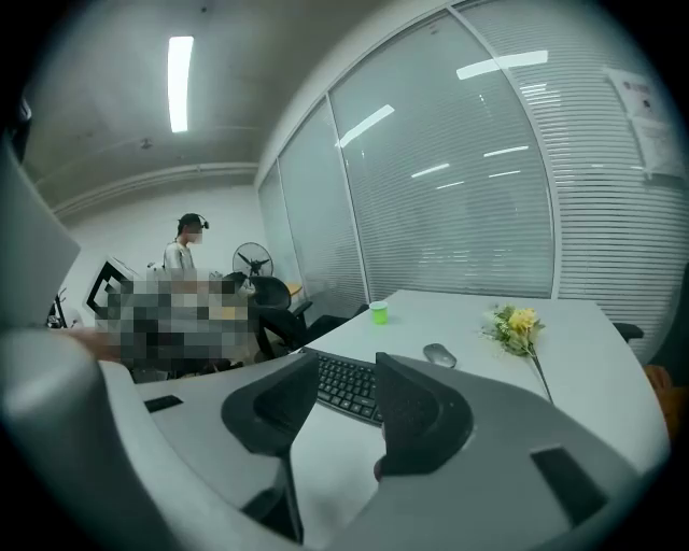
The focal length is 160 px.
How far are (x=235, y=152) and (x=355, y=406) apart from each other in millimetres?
3414

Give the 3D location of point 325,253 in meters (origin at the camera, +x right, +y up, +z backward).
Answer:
(-0.178, 0.193, -1.419)

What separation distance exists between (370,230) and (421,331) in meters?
0.700

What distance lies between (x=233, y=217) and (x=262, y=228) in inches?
20.22

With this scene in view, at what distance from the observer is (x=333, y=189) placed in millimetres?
1130

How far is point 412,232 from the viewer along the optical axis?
0.803m

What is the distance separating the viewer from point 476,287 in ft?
2.067

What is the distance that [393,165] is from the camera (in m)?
0.754

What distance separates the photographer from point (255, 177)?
2.218m

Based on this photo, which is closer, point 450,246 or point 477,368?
point 477,368

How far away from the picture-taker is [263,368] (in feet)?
0.249

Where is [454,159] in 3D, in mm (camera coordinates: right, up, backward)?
(473, 502, -538)

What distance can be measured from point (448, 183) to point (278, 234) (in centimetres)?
204.1

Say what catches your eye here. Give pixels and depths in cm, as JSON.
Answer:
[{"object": "keyboard", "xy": [351, 386], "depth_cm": 31.0}]

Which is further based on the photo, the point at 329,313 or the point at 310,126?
the point at 329,313

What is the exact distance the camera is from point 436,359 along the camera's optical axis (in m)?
0.335

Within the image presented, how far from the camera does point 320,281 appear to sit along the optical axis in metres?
1.617

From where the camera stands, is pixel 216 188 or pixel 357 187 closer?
pixel 357 187
